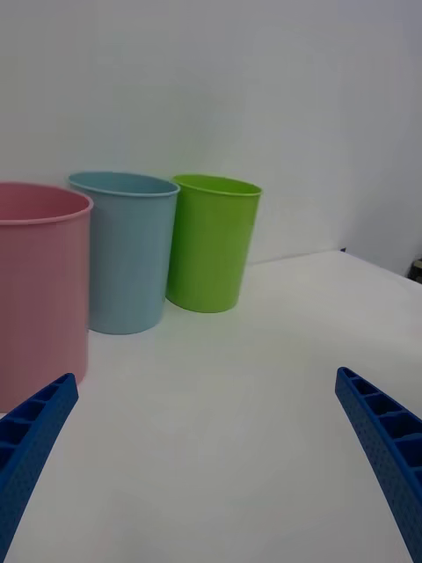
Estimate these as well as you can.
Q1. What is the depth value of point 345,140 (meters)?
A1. I'd estimate 0.84 m.

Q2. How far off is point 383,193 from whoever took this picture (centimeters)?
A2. I'd say 103 cm.

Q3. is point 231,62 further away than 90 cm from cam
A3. no

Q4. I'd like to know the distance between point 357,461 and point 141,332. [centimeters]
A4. 35 cm or so.

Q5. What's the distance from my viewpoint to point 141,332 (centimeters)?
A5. The camera is 56 cm from point 141,332.

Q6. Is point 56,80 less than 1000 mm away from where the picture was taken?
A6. yes

